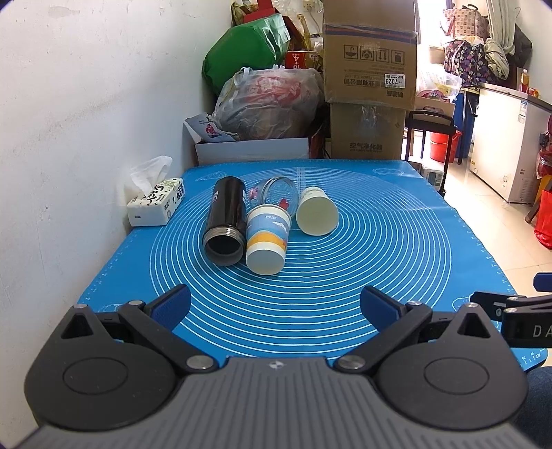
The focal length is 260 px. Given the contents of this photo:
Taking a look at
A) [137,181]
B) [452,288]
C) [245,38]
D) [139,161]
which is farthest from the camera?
[245,38]

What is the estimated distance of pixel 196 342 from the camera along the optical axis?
25.8 cm

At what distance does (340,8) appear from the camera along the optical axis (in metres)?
0.468

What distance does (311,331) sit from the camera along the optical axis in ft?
0.867

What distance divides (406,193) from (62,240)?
670 millimetres

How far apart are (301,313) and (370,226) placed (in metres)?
0.216

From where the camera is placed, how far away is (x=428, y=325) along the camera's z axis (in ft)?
0.266

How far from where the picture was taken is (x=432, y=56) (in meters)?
1.810

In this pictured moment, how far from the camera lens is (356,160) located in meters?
0.713

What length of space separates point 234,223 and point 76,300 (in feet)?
0.992

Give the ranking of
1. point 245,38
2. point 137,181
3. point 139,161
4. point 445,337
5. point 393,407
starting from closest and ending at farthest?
1. point 393,407
2. point 445,337
3. point 137,181
4. point 139,161
5. point 245,38

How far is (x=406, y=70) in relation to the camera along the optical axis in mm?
528

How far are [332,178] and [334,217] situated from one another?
24.0cm

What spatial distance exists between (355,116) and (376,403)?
784 mm

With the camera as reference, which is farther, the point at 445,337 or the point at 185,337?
the point at 185,337

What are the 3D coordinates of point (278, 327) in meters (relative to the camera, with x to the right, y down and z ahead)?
(0.001, 0.114, 0.273)

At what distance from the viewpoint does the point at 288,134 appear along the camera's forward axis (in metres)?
0.734

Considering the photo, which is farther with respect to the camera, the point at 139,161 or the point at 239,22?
the point at 239,22

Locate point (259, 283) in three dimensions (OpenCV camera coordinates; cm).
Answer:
(-2.4, 7.6, 33.5)

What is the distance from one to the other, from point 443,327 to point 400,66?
2.262 ft

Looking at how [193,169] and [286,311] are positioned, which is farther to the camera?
[193,169]

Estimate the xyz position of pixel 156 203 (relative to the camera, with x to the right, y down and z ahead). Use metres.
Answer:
(-0.231, -0.041, 0.452)

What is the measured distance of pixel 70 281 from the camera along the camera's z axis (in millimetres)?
310
